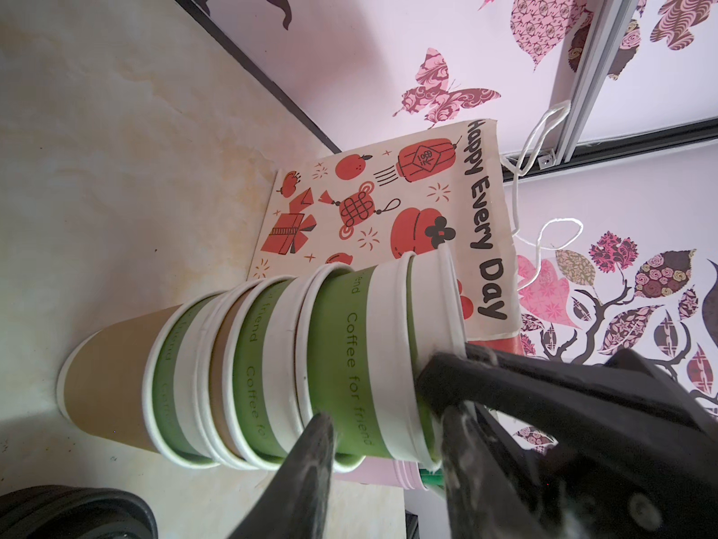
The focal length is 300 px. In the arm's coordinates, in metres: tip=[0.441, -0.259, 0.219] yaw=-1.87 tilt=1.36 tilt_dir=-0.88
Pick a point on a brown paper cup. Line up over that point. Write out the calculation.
Brown paper cup: pixel (108, 377)
Spot straight below the gripper: (15, 434)
Offset right in the image ≈ 0.001 m
Offset up in the image ≈ 0.022 m
Image right, in the arm's axes = (cos(yaw), sin(yaw)) = (cos(-1.87), sin(-1.87)) = (-0.295, -0.956)
Image up, in the arm's axes = (-sin(yaw), cos(yaw)) = (0.956, -0.295)
Move = offset right × image right + offset up × image up = 0.001 × (-0.295, -0.956) + 0.022 × (0.956, -0.295) = (0.021, -0.007) m
New position = tip + move = (0.441, -0.259) + (0.021, -0.007) = (0.462, -0.266) m
Distance to move = √(0.021² + (-0.007)²) = 0.022 m
Lined up already (within 0.02 m)? 0.022 ≥ 0.02, so no
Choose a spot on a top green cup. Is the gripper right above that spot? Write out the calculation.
Top green cup: pixel (370, 355)
Spot straight below the gripper: (15, 434)
Offset right in the image ≈ 0.001 m
Offset up in the image ≈ 0.021 m
Image right, in the arm's axes = (cos(yaw), sin(yaw)) = (cos(-1.87), sin(-1.87)) = (-0.295, -0.956)
Image up, in the arm's axes = (-sin(yaw), cos(yaw)) = (0.956, -0.295)
Move = offset right × image right + offset up × image up = 0.001 × (-0.295, -0.956) + 0.021 × (0.956, -0.295) = (0.020, -0.007) m
New position = tip + move = (0.441, -0.259) + (0.020, -0.007) = (0.461, -0.266) m
Distance to move = √(0.020² + (-0.007)²) = 0.021 m
Lined up (within 0.02 m)? 0.021 ≥ 0.02, so no
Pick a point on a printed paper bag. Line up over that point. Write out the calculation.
Printed paper bag: pixel (393, 210)
Spot straight below the gripper: (15, 434)
Offset right in the image ≈ 0.121 m
Offset up in the image ≈ 0.169 m
Image right, in the arm's axes = (cos(yaw), sin(yaw)) = (cos(-1.87), sin(-1.87)) = (-0.295, -0.956)
Image up, in the arm's axes = (-sin(yaw), cos(yaw)) = (0.956, -0.295)
Move = offset right × image right + offset up × image up = 0.121 × (-0.295, -0.956) + 0.169 × (0.956, -0.295) = (0.126, -0.166) m
New position = tip + move = (0.441, -0.259) + (0.126, -0.166) = (0.567, -0.425) m
Distance to move = √(0.126² + (-0.166)²) = 0.208 m
Lined up already (within 0.02 m)? 0.208 ≥ 0.02, so no
